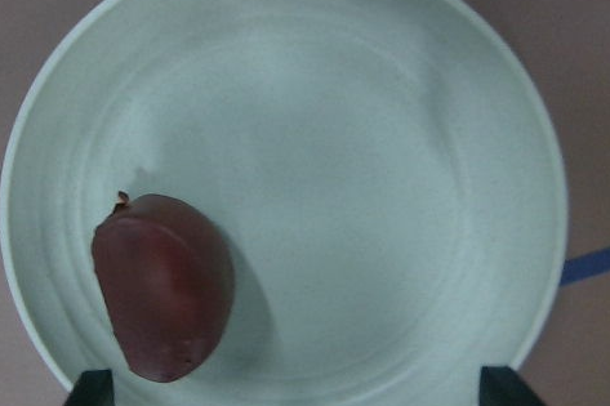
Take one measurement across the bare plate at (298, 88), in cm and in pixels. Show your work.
Actual span ≈ 19.6 cm
Opposite edges: (0, 208), (565, 208)
Span in pixels = 565 − 0 = 565 px
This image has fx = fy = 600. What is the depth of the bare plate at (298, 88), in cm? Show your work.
Distance from the camera = focal length × actual span ÷ span in pixels = 600 × 19.6 ÷ 565 = 20.8 cm
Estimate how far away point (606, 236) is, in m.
0.24
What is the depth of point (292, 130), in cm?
22.6
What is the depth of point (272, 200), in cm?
23.1
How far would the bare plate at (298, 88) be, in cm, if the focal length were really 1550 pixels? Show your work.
Distance from the camera = focal length × actual span ÷ span in pixels = 1550 × 19.6 ÷ 565 = 53.8 cm
